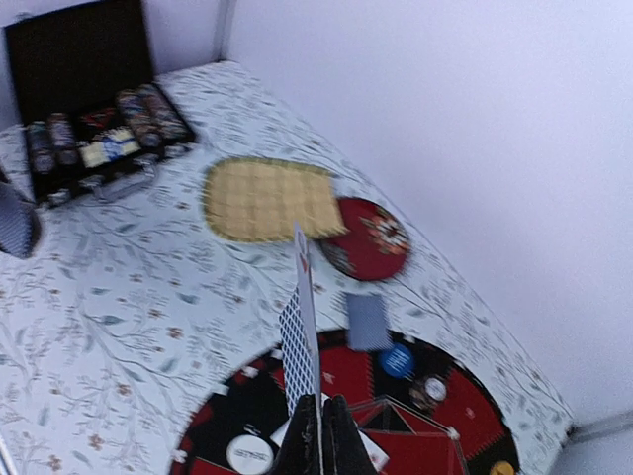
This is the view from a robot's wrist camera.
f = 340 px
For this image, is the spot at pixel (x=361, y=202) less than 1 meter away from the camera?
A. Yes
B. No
A.

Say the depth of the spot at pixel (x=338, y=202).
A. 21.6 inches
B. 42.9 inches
A.

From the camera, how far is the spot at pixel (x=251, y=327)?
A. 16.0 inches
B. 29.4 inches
A.

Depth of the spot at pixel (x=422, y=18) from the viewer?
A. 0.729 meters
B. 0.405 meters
B.

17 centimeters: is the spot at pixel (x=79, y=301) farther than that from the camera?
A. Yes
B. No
A.

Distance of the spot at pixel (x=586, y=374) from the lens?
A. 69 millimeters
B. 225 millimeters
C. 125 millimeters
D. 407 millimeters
D.

